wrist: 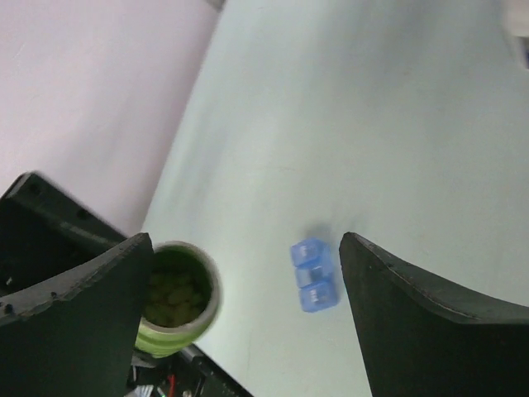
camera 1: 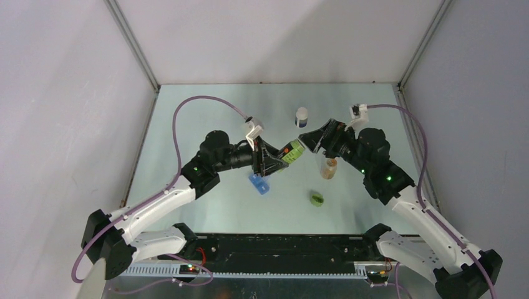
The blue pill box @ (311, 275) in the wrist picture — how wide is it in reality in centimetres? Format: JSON {"value_cm": 4.7}
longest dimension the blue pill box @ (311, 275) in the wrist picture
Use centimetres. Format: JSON {"value_cm": 8.5}
